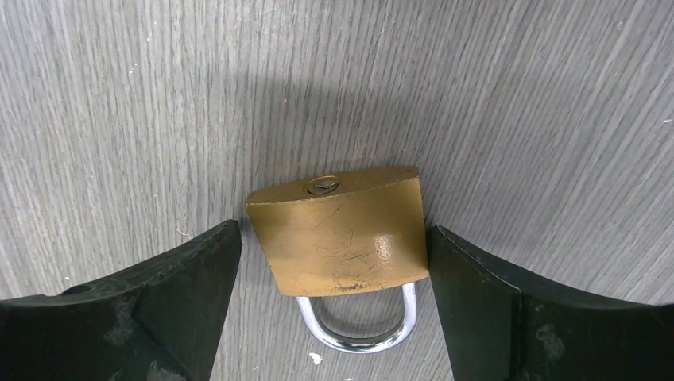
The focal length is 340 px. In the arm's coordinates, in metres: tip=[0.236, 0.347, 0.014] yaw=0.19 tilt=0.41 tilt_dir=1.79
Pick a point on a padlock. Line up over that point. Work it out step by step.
Padlock: at (340, 229)
Going straight down, the gripper lands at: (331, 230)
Offset right in the image ≈ 0.004 m
Offset up in the image ≈ 0.011 m
Image right, in the arm's axes = (cos(yaw), sin(yaw)) = (cos(0.19), sin(0.19)) = (0.982, 0.189)
Image up, in the arm's axes = (-sin(yaw), cos(yaw)) = (-0.189, 0.982)
Move = offset right × image right + offset up × image up = 0.004 × (0.982, 0.189) + 0.011 × (-0.189, 0.982) = (0.002, 0.012) m
Target = tip + move = (0.236, 0.347) + (0.002, 0.012) = (0.238, 0.359) m
Length of the move = √(0.002² + 0.012²) = 0.012 m
Already lined up (within 0.02 m)? 0.012 < 0.02, so yes
